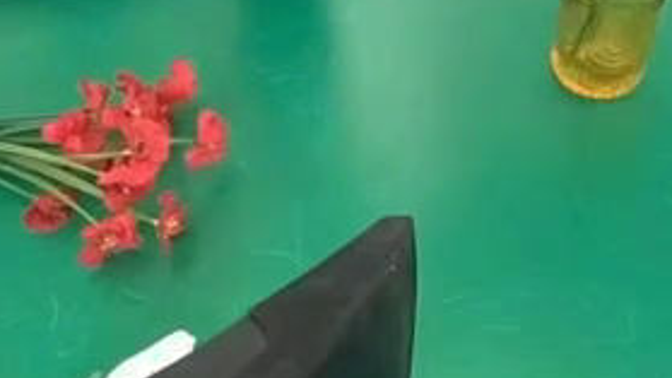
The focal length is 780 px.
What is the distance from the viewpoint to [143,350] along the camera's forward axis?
42.1cm

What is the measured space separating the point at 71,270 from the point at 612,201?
30.5cm

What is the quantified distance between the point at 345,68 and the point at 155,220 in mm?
162

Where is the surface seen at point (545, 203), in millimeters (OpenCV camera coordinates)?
(124, 9, 454)

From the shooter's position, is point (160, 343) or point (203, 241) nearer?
point (160, 343)

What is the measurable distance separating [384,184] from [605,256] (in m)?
0.136

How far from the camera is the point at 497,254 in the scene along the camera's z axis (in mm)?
435

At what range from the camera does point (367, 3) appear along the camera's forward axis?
569mm

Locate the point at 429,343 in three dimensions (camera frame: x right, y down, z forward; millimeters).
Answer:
(49, 79, 408)

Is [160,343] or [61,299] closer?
[160,343]

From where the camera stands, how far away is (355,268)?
3.50 inches

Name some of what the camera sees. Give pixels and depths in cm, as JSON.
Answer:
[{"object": "yellow vase", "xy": [610, 6], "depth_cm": 44.0}]

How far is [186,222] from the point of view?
0.465 meters

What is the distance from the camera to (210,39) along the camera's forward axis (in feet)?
1.825

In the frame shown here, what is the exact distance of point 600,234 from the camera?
437 millimetres

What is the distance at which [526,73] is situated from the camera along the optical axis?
20.32 inches

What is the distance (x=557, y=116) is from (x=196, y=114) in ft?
0.755

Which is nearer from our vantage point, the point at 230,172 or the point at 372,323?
the point at 372,323
